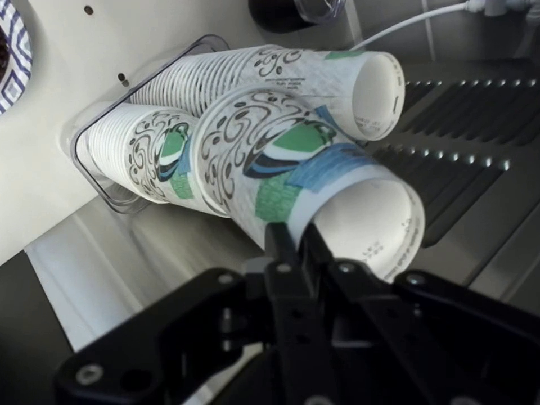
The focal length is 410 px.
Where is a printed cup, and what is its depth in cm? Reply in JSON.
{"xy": [348, 82], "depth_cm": 27.1}
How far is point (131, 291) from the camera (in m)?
0.352
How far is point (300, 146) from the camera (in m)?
0.178
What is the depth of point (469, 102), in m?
0.355
